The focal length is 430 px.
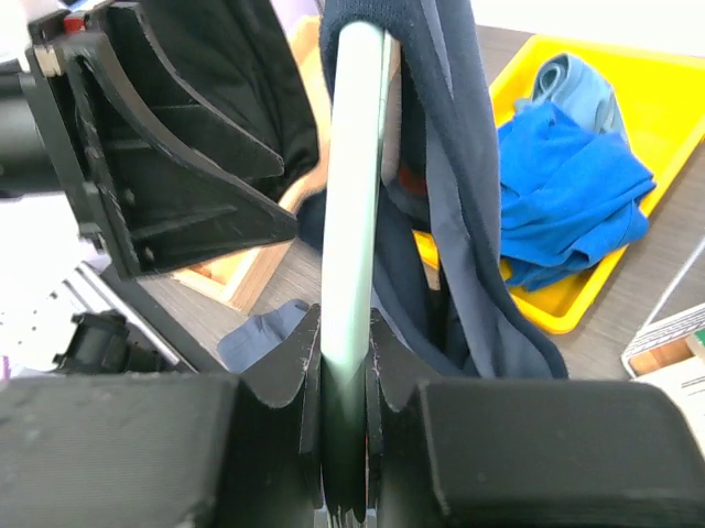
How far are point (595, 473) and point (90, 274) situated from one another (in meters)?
0.88

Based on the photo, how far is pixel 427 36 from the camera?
111 millimetres

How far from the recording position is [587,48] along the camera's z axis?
21.78 inches

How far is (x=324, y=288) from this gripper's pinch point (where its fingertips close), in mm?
53

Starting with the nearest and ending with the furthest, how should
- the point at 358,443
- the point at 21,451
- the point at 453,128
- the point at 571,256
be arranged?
the point at 21,451, the point at 358,443, the point at 453,128, the point at 571,256

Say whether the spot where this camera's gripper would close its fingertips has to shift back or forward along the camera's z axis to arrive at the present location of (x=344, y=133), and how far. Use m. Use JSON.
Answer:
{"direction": "back", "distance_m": 0.051}

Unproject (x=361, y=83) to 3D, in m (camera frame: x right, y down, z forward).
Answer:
(0.002, -0.042, 0.099)

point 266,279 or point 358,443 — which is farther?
point 266,279

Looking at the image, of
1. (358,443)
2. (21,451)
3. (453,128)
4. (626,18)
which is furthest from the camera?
(626,18)

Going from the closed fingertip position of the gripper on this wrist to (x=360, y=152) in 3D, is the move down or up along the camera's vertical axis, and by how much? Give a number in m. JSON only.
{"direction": "up", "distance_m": 0.043}

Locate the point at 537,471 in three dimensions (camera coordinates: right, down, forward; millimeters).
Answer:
(13, 15, 30)

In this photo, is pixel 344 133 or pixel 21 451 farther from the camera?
pixel 344 133

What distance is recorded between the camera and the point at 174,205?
0.623ft

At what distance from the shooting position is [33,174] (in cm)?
18.2

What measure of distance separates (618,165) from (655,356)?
0.19 m

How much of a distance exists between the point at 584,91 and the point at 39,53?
0.55 meters

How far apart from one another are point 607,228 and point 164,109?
1.259 feet

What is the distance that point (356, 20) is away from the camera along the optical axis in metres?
0.10

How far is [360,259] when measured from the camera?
96 millimetres

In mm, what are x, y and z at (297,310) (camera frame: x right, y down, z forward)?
(-75, 63, 573)

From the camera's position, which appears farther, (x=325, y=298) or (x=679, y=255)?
(x=679, y=255)

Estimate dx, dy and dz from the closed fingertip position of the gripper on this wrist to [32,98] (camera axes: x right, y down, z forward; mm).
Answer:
(-110, -76, 0)

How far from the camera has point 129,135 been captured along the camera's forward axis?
0.17m

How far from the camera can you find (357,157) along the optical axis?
9.8cm

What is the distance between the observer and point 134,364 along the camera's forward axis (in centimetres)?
55.5

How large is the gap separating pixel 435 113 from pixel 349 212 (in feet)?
0.15

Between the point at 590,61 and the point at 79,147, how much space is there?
619mm
